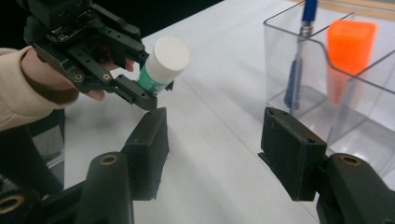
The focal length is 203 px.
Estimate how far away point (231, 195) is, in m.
0.183
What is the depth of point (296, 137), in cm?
7.4
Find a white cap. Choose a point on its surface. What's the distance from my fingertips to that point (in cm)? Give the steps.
Where the fingertips would meet: at (213, 123), depth ≈ 11.2 cm
White cap: at (171, 52), depth ≈ 15.6 cm
Ahead = object depth - fingertip depth = 15.6 - 11.2 = 4.4 cm
Right of the fingertips ≈ -2.8 cm
Down from the fingertips ≈ -5.2 cm
Straight-line distance = √(ahead² + right² + down²) = √(4.4² + (-2.8)² + (-5.2)²) = 7.4 cm
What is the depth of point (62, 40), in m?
0.178
